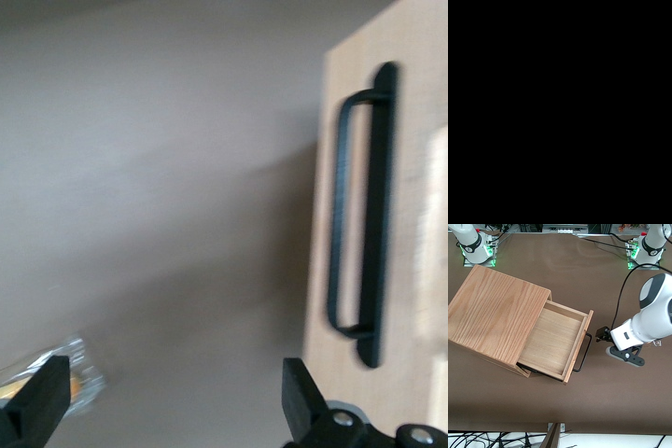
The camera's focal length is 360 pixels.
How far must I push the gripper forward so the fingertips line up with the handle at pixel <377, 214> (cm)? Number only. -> 6.4
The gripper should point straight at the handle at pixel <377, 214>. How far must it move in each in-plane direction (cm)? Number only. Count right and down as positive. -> [12.0, -5.1]
